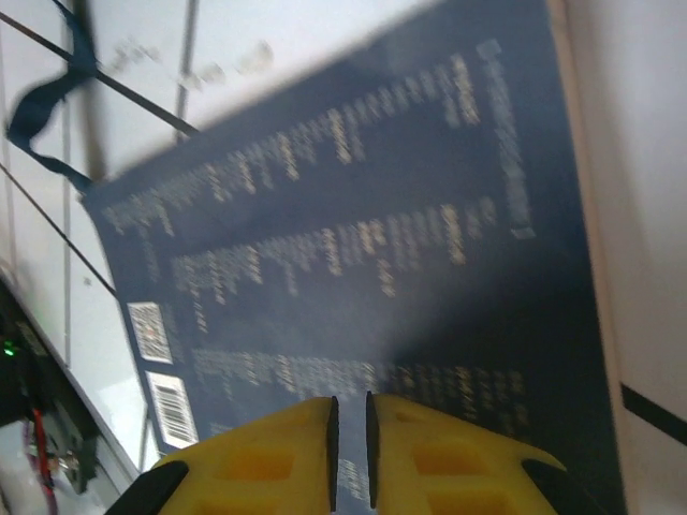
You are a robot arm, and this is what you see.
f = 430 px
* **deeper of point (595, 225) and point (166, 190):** point (166, 190)
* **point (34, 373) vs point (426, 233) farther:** point (34, 373)
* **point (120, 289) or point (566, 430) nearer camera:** point (566, 430)
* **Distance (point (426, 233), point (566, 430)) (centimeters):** 4.7
